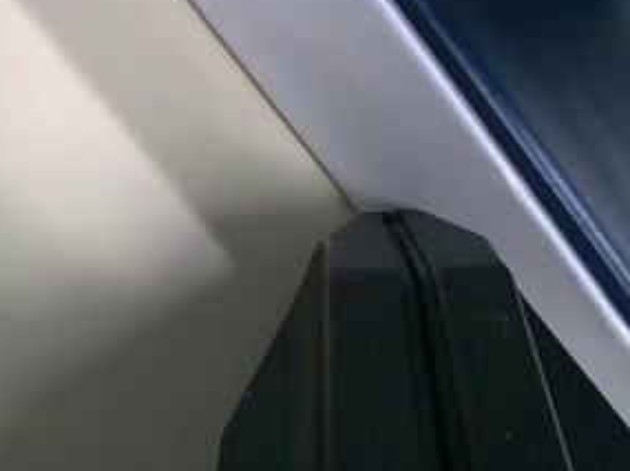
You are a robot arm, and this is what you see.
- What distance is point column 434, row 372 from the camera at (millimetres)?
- 67 mm.
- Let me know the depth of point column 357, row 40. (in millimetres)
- 90 mm.
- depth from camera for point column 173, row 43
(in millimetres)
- 91 mm.
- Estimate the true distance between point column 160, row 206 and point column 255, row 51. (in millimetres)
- 21 mm.
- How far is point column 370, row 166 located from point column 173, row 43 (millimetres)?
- 25 mm.
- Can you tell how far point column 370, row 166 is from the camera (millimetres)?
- 97 mm.
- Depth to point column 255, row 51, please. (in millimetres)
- 95 mm.
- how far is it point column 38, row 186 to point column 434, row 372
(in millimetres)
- 40 mm.
